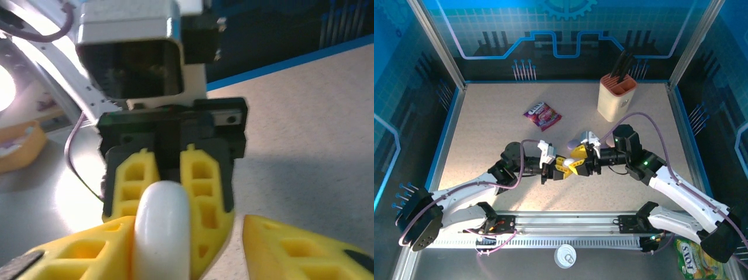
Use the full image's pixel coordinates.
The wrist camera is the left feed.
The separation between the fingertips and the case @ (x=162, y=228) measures 2.0cm.
